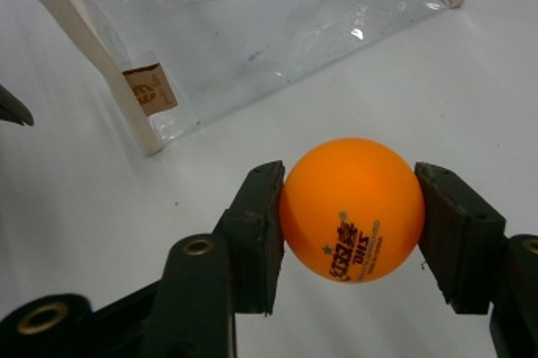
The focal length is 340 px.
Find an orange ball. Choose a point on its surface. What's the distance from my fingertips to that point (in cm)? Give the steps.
Where the fingertips would meet: at (347, 189), depth ≈ 11.2 cm
Orange ball: at (352, 206), depth ≈ 6.6 cm
Forward = object depth − fingertip depth = 6.6 − 11.2 = -4.6 cm
Right of the fingertips ≈ -0.3 cm
Down from the fingertips ≈ 0.1 cm
Total distance = √(forward² + right² + down²) = √((-4.6)² + (-0.3)² + 0.1²) = 4.6 cm
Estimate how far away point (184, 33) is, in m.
0.25
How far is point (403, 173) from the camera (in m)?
0.08
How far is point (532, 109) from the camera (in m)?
0.22
